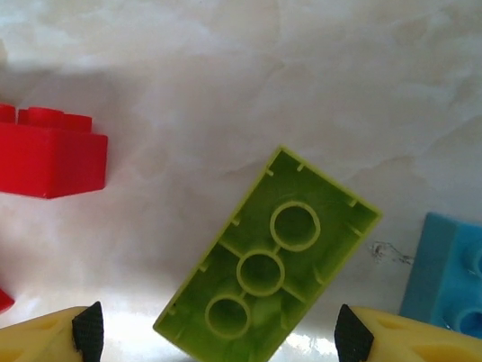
- If the robot must leave behind whichever item appears nearer the top of the photo, which of the red brick at pixel (13, 150) or the blue brick at pixel (463, 276) does it take?
- The blue brick.
- If a robot told to pick up whichever of the blue brick at pixel (463, 276) or the upside-down light green lego at pixel (268, 267) is on the right grabbed the wrong one, which did it grab?
- The upside-down light green lego.
- If the arm picks up the red brick at pixel (13, 150) and sets it down on the blue brick at pixel (463, 276), is its sideways motion in the image leftward?
- No.
- Measuring horizontal pixel position from the image's left edge, is the upside-down light green lego at pixel (268, 267) farther from that edge than the red brick at pixel (13, 150)?
- Yes.
